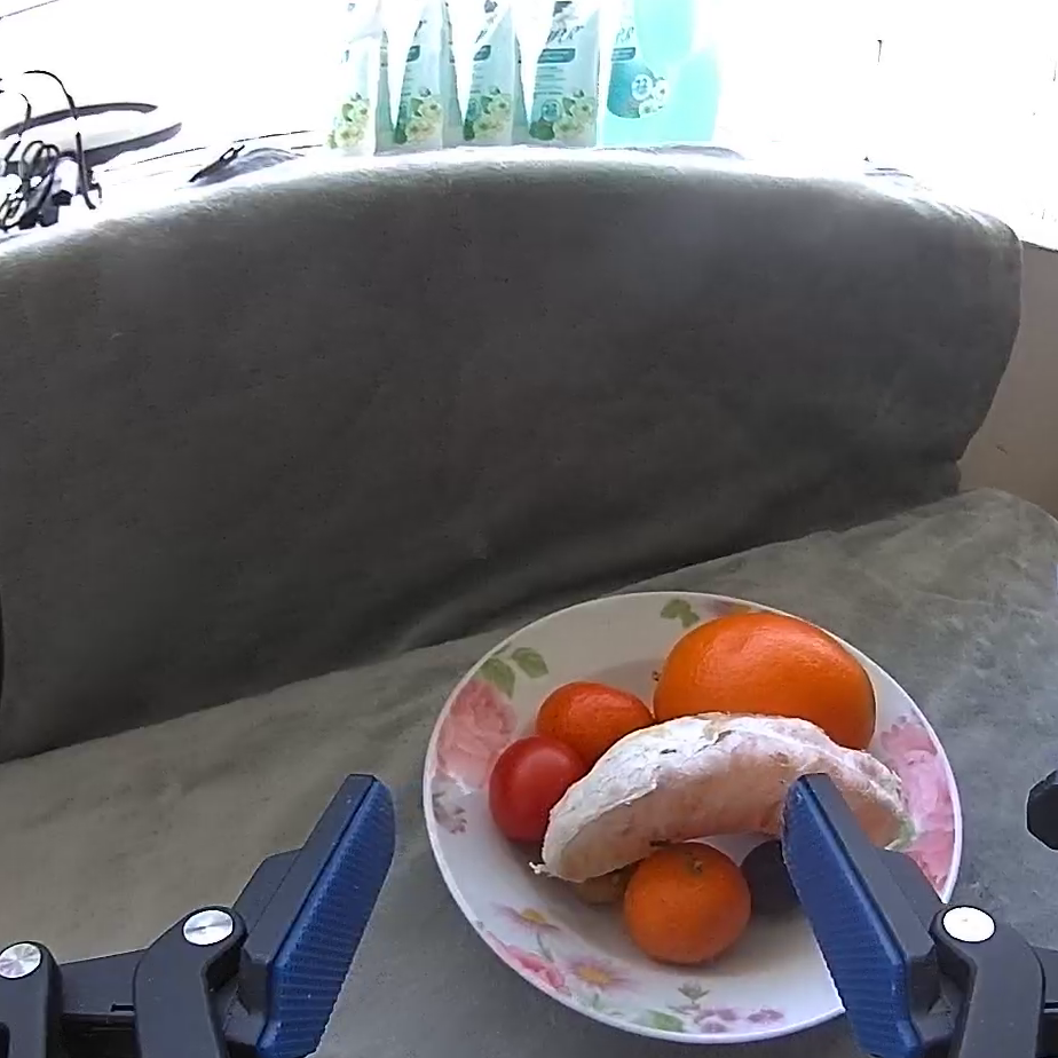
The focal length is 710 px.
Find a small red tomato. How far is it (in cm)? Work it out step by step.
Position in the image: (535, 768)
Endpoints: (500, 829), (556, 741)
Span in the image = √((556 − 500)² + (829 − 741)²) = 104 px
Physical span ≈ 3.2 cm
Depth = focal length × physical span / span in the image = 710 × 3.2 / 104 = 21.8 cm
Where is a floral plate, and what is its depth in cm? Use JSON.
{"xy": [771, 985], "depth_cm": 17.3}
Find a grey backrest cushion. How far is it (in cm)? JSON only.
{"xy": [300, 421], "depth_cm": 24.0}
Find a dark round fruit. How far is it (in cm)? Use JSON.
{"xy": [771, 887], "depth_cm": 20.5}
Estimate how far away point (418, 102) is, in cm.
49.3
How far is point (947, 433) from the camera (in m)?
0.425
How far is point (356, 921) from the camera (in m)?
0.092
